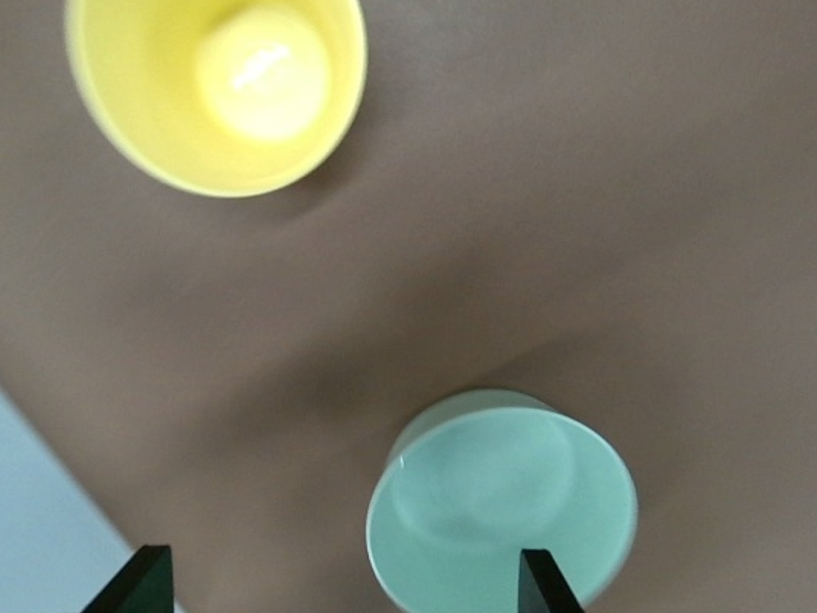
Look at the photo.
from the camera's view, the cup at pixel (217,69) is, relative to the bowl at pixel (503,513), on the left.
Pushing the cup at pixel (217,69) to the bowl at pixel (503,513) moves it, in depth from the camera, farther
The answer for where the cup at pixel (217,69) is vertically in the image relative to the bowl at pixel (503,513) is up.
